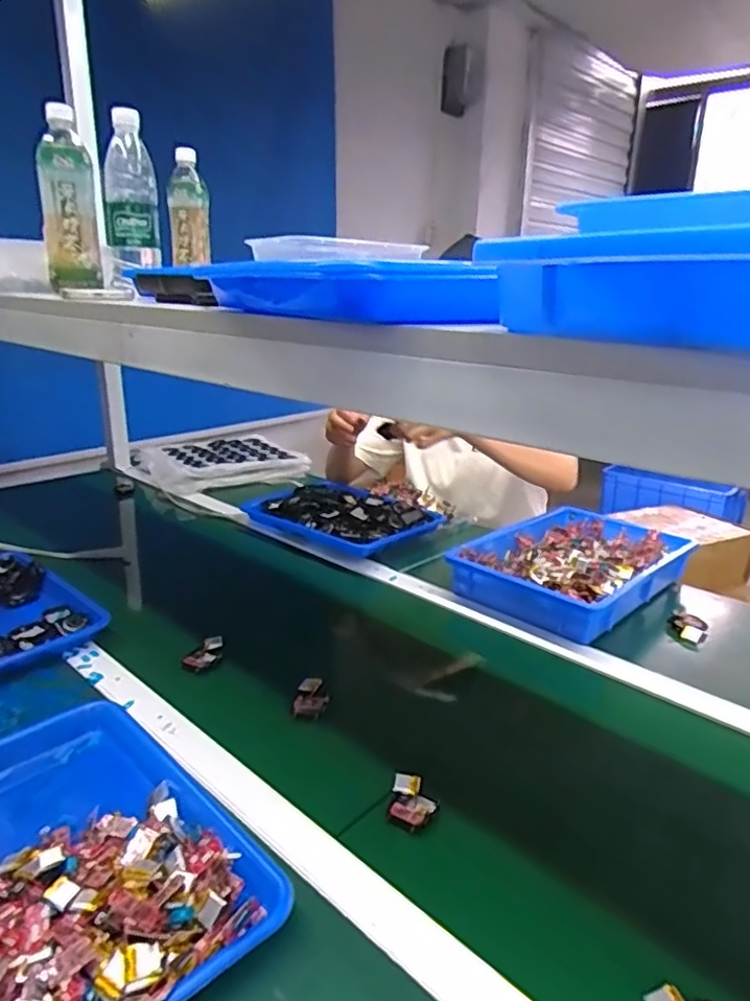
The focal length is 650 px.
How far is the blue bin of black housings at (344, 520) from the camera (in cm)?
123.8
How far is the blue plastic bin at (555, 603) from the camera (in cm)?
101.7
